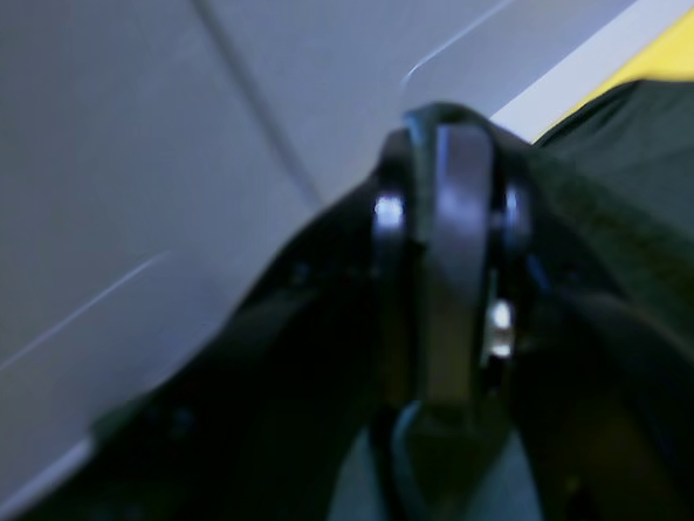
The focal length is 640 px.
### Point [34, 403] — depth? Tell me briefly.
In this image, the depth of point [34, 403] is roughly 500 mm.

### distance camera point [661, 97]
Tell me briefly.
Looking through the camera, point [661, 97] is about 573 mm away.

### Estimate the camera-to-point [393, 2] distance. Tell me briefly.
The range from the camera to point [393, 2] is 509 mm.

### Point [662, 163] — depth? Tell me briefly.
In camera coordinates, point [662, 163] has a depth of 520 mm.

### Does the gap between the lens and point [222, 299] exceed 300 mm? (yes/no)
yes

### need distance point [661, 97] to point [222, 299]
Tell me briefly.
The estimated distance from point [222, 299] to point [661, 97] is 447 mm.

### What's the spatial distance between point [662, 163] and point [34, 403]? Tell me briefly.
In the real scene, point [662, 163] and point [34, 403] are separated by 532 mm, point to point.

